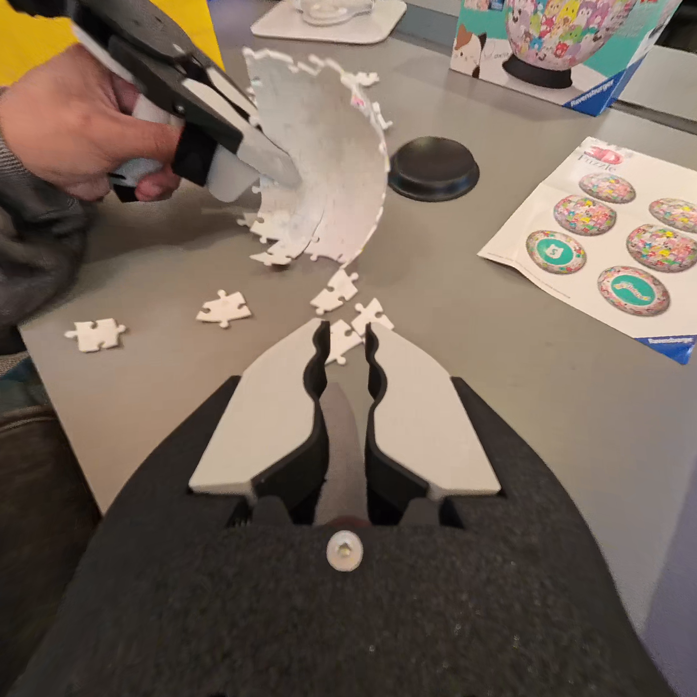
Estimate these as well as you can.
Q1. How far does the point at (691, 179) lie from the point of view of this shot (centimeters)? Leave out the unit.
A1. 26.3

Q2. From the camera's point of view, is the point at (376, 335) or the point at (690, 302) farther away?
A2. point at (690, 302)

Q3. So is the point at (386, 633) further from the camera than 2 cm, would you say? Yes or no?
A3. yes

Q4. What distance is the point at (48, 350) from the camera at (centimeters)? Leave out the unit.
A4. 21.7

